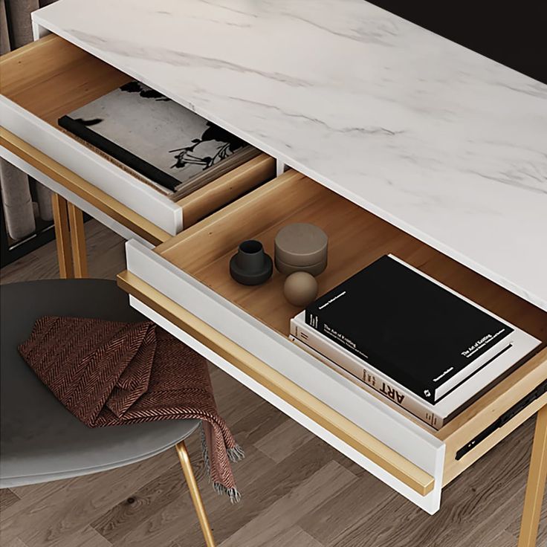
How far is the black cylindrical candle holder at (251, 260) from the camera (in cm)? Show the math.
Edges: (251, 239), (251, 286)
Actual size ~ 7.2 cm
Apparent size = 286 - 239 = 47 px
Focal length ~ 1420 px
Distance = focal length * actual size / apparent size = 1420 * 7.2 / 47 = 217.5 cm
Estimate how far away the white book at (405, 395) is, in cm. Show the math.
Edges: (290, 327), (541, 342)
Actual size ~ 35.7 cm
Apparent size = sqrt((541 - 290)**2 + (342 - 327)**2) = 251 px
Distance = focal length * actual size / apparent size = 1420 * 35.7 / 251 = 202.0 cm
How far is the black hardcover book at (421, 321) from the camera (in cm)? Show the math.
Edges: (326, 294), (463, 381)
Actual size ~ 23.5 cm
Apparent size = sqrt((463 - 326)**2 + (381 - 294)**2) = 162 px
Distance = focal length * actual size / apparent size = 1420 * 23.5 / 162 = 206.0 cm
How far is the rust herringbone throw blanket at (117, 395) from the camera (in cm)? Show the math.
Edges: (25, 339), (244, 455)
Actual size ~ 39.8 cm
Apparent size = sqrt((244 - 25)**2 + (455 - 339)**2) = 248 px
Distance = focal length * actual size / apparent size = 1420 * 39.8 / 248 = 227.9 cm
